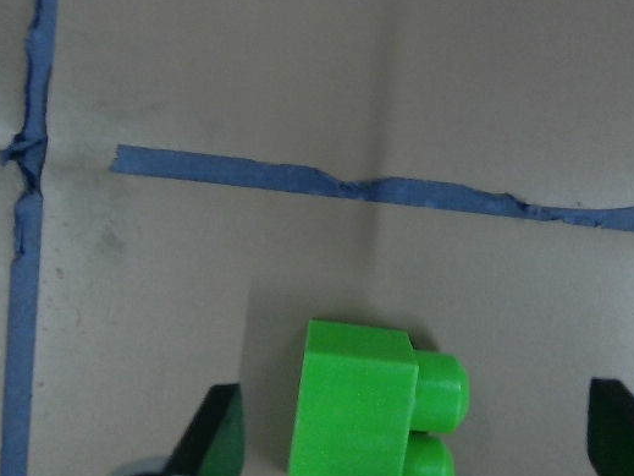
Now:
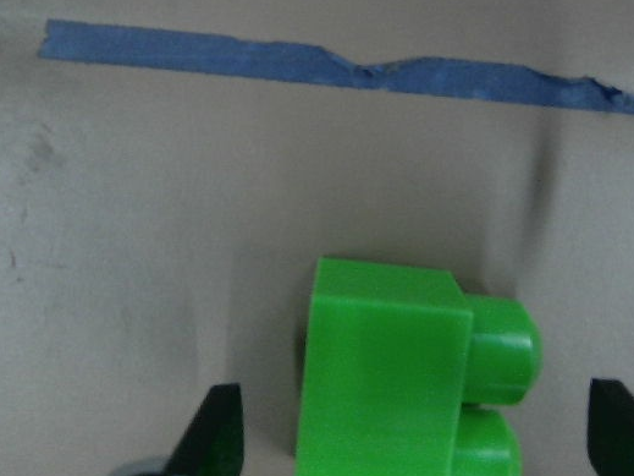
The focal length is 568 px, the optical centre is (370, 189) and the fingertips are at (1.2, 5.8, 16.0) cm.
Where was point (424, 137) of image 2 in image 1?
[389, 233]
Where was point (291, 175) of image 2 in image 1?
[291, 258]
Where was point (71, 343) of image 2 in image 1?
[118, 380]
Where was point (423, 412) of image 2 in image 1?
[382, 437]
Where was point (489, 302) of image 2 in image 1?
[431, 357]
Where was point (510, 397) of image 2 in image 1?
[445, 427]
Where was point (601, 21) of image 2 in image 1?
[517, 155]
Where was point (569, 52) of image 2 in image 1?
[494, 175]
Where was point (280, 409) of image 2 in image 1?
[277, 434]
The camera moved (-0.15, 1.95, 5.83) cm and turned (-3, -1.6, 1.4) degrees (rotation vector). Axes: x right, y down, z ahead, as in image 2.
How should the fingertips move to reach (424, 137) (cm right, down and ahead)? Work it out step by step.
Same point in image 1: (389, 233)
Lens distortion: small
Corrected for the turn = (389, 233) rotated by (3, 1.6, -1.4) degrees = (406, 203)
Shift in y = 203 − 137 = 66 px
Pixels from centre = 203 − 189 = 14 px
Depth = (focal length × move down − pixels from centre × move ahead) / shift = (568 × 1.95 − 14 × 5.83) / 66 = (1107.6 − 81.62) / 66 = 1025.98 / 66 = 15.5 cm
Right of the camera = (x − centre x) × depth / focal length = (424 − 370) × 15.5 / 568 = 1.5 cm
Down from the camera = (y − centre y) × depth / focal length = (137 − 189) × 15.5 / 568 = -1.4 cm
Offset = (right, down, depth) − fingertips = (1.5, -1.4, 15.5) − (1.2, 5.8, 16.0) = (0.3, -7.2, -0.5) cm
Between the fingers? no
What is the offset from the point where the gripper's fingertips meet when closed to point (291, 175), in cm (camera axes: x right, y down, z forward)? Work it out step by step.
Same point in image 1: (291, 258)
Lens distortion: small
Corrected for the turn = (291, 258) rotated by (3, 1.6, -1.4) degrees = (309, 229)
Shift in y = 229 − 175 = 54 px
Pixels from centre = 229 − 189 = 40 px
Depth = (focal length × move down − pixels from centre × move ahead) / shift = (568 × 1.95 − 40 × 5.83) / 54 = (1107.6 − 233.2) / 54 = 874.4 / 54 = 16.2 cm
Right of the camera = (x − centre x) × depth / focal length = (291 − 370) × 16.2 / 568 = -2.3 cm
Down from the camera = (y − centre y) × depth / focal length = (175 − 189) × 16.2 / 568 = -0.4 cm
Offset = (right, down, depth) − fingertips = (-2.3, -0.4, 16.2) − (1.2, 5.8, 16.0) = (-3.5, -6.2, 0.2) cm
Between the fingers? no
